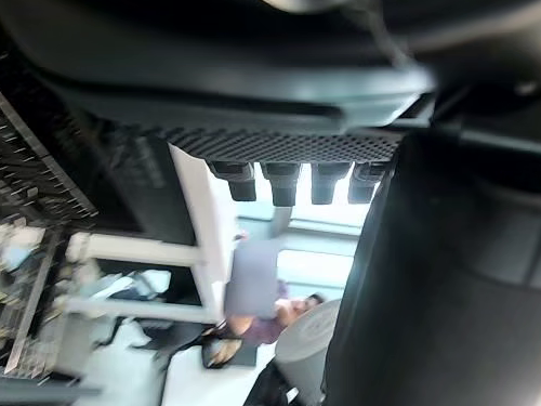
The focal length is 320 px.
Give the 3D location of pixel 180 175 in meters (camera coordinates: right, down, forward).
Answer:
(-0.124, -0.036, 0.468)

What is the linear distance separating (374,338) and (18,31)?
73 mm

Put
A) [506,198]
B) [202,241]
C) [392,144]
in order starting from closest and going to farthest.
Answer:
1. [506,198]
2. [392,144]
3. [202,241]

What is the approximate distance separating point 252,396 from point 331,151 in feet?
0.75

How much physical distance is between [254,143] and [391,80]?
0.04m

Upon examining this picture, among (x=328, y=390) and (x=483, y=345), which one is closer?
(x=483, y=345)

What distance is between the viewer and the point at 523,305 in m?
0.04

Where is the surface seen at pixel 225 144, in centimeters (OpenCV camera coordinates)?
(-1.1, -1.4, 8.5)

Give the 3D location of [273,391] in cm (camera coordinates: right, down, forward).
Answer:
(0.2, 15.2, 24.8)

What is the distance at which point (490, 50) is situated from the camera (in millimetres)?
42

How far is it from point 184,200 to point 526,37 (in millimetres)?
511

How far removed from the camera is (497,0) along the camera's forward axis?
0.123 feet

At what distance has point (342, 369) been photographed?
6.6cm

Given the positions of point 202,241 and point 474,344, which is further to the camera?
point 202,241

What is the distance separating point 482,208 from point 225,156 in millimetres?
66

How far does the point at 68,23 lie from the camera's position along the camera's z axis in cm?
4.8

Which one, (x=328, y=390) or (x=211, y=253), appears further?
(x=211, y=253)

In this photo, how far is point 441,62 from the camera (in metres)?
0.04

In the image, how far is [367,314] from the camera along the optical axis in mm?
58

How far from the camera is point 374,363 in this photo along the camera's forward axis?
57mm

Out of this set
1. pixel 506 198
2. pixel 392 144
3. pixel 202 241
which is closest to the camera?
pixel 506 198

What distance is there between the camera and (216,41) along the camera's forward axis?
0.151 ft
